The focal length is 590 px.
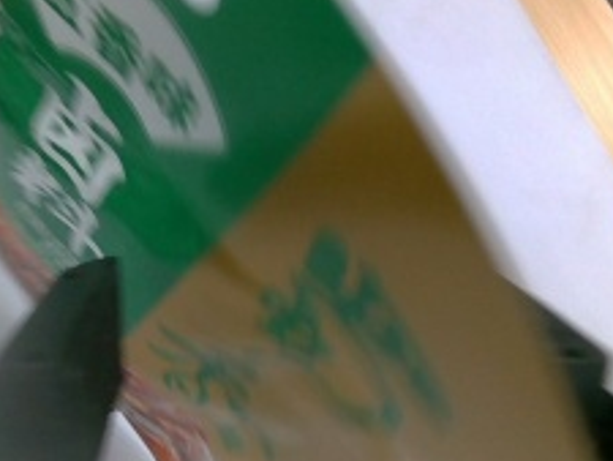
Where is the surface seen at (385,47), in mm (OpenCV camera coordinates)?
(47, -114, 387)

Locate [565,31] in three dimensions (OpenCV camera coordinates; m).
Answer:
(0.168, -0.131, 0.427)

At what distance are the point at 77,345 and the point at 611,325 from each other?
0.314 metres

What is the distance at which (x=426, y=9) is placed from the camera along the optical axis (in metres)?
0.410

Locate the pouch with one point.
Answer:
[93, 115]

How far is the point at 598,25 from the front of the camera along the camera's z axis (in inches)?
17.16

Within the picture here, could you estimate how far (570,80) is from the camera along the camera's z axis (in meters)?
0.407

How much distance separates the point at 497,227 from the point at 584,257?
0.160 feet

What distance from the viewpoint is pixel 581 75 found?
411mm

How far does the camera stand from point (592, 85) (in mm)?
408

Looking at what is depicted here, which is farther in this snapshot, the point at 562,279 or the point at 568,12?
the point at 568,12

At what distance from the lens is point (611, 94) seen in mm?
408

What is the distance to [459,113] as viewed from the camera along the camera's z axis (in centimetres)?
37.2

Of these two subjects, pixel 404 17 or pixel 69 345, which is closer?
pixel 69 345

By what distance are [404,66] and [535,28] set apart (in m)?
0.103

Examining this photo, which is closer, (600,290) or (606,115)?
(600,290)

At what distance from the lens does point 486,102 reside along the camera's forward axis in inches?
15.04

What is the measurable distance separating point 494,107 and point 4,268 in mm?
295
